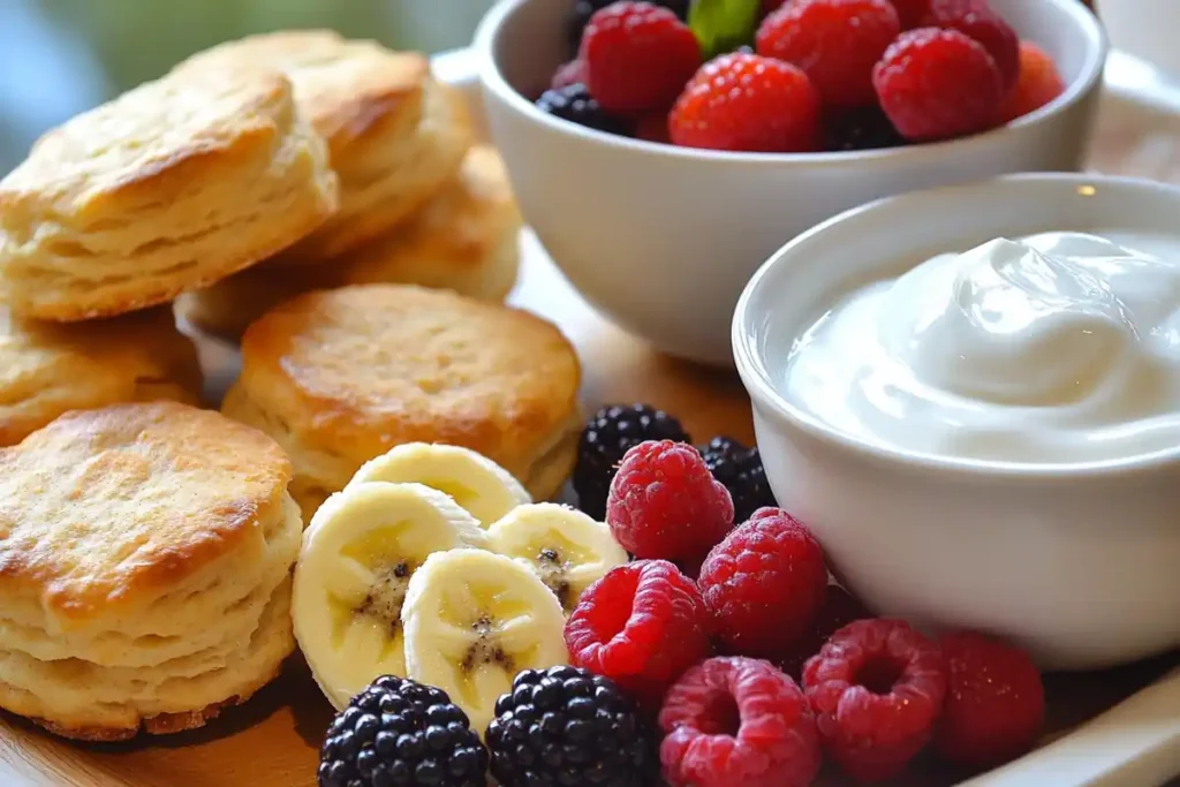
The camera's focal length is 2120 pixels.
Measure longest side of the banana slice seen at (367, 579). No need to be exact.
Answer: Approx. 3 cm
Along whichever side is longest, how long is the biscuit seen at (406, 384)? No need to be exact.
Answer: Approx. 6 cm
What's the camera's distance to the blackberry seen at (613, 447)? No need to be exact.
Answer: Approx. 37 cm
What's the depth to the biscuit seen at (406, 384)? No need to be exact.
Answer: Approx. 37 cm
